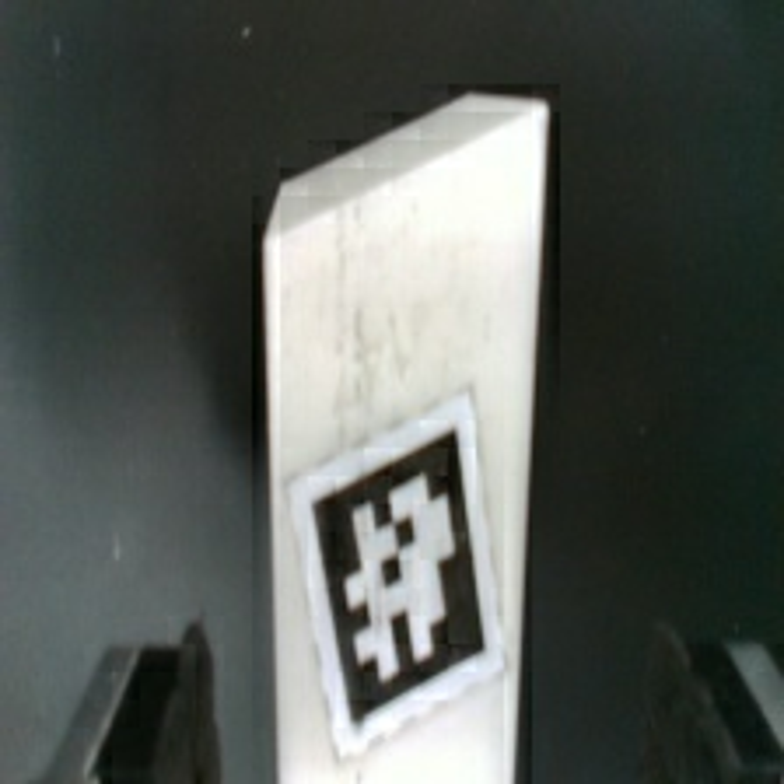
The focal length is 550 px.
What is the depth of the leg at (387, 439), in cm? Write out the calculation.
Real span ~ 3.4 cm
Edge pixels: (269, 434), (528, 446)
Span in pixels = sqrt((528 - 269)**2 + (446 - 434)**2) = 259 px
Depth = focal length * real span / span in pixels = 550 * 3.4 / 259 = 7.2 cm
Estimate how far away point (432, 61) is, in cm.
9.8
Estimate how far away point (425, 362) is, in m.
0.070
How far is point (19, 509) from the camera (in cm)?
10.1
